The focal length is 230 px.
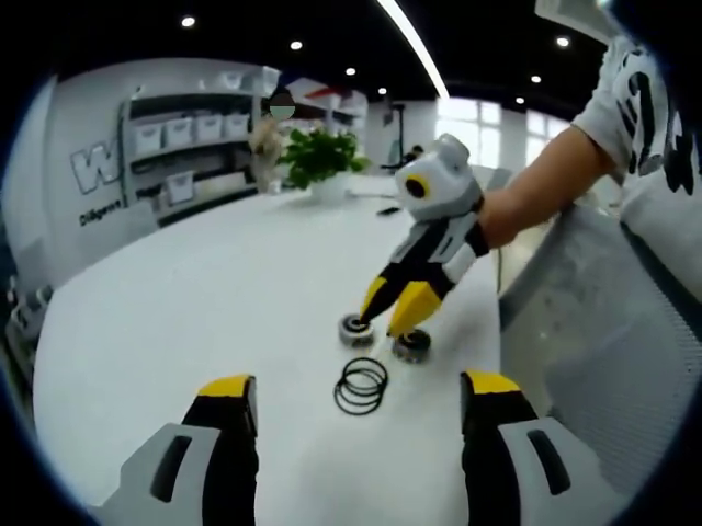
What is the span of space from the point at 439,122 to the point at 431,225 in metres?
5.12

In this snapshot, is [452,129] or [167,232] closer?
[167,232]

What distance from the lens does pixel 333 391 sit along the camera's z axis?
0.20 metres

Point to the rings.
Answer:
(362,387)

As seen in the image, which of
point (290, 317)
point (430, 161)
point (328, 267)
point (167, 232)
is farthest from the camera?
point (167, 232)

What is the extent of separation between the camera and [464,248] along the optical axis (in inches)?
7.19

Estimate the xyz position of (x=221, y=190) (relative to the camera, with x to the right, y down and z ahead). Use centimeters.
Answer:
(-149.2, -88.6, 217.4)

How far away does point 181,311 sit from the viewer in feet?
0.95

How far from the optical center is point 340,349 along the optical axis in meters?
0.25

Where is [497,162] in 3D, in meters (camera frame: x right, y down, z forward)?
(2.906, -2.200, 3.777)

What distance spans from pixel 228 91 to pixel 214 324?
8.368ft

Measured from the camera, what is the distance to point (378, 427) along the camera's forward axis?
6.36 inches

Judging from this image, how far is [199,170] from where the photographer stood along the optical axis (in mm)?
2054

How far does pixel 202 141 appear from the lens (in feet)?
5.29

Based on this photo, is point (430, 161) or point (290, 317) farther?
point (290, 317)

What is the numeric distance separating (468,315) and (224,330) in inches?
12.87

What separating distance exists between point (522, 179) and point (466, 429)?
282 millimetres

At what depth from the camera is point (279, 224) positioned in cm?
67.2
